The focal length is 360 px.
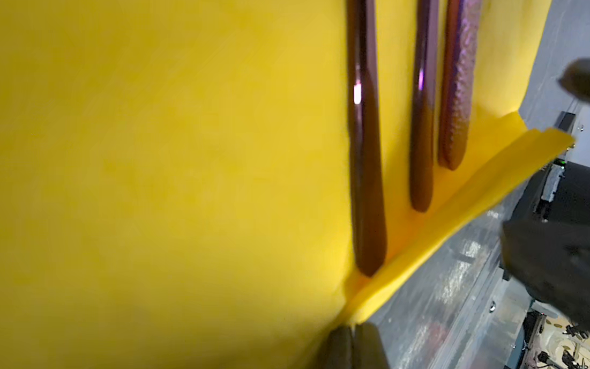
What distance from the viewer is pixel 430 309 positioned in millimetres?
168

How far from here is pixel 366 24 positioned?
0.06 m

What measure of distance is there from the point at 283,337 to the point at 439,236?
5.6 centimetres

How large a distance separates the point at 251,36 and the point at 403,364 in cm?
15.5

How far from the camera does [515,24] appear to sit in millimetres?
115

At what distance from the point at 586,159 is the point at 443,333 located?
0.59 m

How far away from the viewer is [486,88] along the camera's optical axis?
115mm

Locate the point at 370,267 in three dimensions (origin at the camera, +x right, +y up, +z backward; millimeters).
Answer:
(20, -20, -96)

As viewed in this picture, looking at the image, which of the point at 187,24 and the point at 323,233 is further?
the point at 323,233

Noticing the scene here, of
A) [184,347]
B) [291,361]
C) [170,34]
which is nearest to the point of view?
[170,34]

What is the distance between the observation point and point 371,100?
0.230 feet

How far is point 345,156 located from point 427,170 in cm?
4.0

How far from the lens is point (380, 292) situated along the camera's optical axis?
0.321 feet

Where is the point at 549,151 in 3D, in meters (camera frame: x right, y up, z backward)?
(0.089, 0.010, -0.114)

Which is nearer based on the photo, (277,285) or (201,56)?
(201,56)

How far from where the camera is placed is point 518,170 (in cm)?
11.4

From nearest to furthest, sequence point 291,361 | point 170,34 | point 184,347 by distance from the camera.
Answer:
point 170,34, point 184,347, point 291,361

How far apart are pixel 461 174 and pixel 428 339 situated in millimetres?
99

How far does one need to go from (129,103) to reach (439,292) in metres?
0.17

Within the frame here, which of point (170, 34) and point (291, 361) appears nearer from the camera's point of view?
point (170, 34)

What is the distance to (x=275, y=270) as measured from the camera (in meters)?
0.07

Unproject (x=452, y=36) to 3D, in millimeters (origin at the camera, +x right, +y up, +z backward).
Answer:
(42, 37, -87)

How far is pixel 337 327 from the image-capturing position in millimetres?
92
